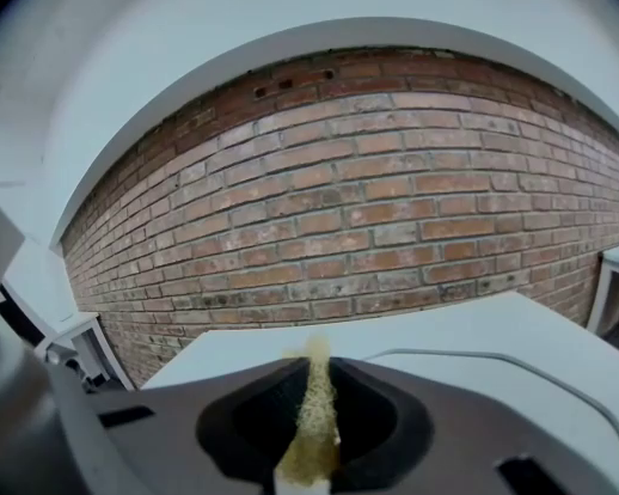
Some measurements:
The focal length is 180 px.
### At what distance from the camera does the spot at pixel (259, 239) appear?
About 19.1 inches

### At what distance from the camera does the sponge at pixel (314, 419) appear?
About 3.1 inches

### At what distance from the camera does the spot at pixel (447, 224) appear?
About 15.4 inches

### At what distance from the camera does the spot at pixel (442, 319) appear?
About 10.9 inches

